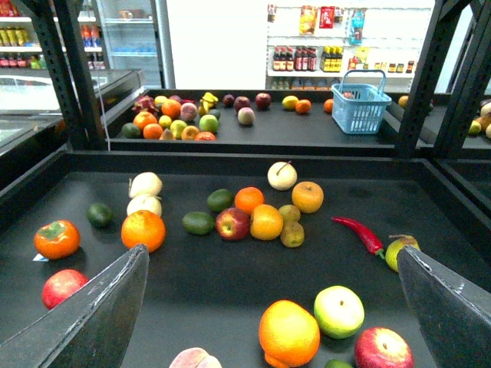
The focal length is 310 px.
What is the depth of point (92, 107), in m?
0.98
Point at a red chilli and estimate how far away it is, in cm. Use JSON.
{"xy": [367, 235], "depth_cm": 71.5}
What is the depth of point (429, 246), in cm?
71.8
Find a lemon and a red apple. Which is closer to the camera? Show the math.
Lemon: at (290, 101), depth ≈ 158.3 cm
Red apple: at (232, 224), depth ≈ 70.9 cm
Comparison: 70.9 < 158.3
Closer to the camera: red apple
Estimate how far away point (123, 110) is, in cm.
136.1
